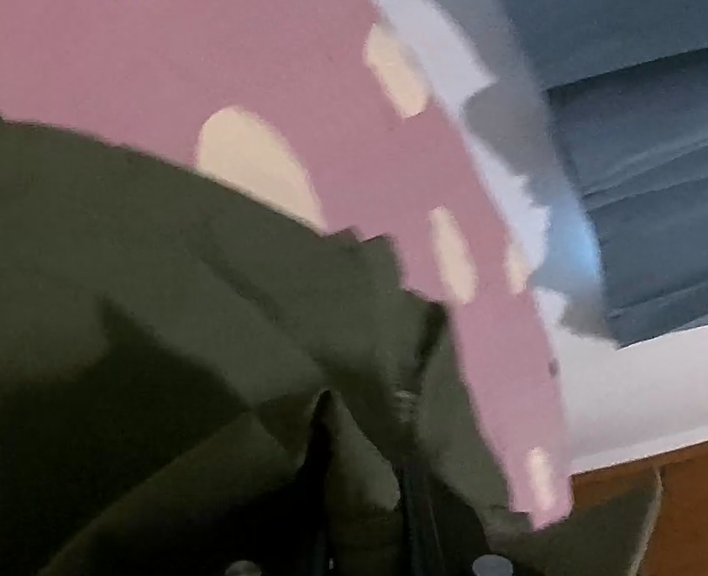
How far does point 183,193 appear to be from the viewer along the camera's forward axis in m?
0.18

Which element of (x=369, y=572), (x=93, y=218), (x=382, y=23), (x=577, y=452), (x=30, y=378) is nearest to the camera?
(x=369, y=572)

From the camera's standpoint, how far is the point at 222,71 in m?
0.24

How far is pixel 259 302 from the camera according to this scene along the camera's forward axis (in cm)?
20.6

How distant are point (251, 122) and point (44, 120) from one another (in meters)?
0.13

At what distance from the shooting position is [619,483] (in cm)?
208.8

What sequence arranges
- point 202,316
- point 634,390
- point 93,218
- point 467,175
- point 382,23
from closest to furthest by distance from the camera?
point 93,218, point 202,316, point 382,23, point 467,175, point 634,390

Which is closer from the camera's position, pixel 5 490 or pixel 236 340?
pixel 5 490

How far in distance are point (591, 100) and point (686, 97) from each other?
0.16 metres

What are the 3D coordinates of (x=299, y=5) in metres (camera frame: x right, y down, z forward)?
(-0.041, -0.210, 0.340)

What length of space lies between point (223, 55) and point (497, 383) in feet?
1.49

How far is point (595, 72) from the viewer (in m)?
0.67

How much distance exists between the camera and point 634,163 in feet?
2.50

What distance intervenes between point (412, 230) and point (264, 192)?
199 millimetres

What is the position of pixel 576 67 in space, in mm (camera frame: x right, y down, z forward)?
(327, -336, 670)

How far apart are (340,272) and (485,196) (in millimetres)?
491

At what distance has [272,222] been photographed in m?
0.23

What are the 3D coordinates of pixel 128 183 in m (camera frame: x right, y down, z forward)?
(-0.075, -0.036, 0.160)

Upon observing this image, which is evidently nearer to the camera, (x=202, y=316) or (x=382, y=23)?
(x=202, y=316)

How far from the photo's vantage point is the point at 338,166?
339 millimetres

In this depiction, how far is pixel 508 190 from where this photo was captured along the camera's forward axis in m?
0.97

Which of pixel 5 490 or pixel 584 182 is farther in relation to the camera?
pixel 584 182

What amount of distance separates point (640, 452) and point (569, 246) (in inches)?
62.65
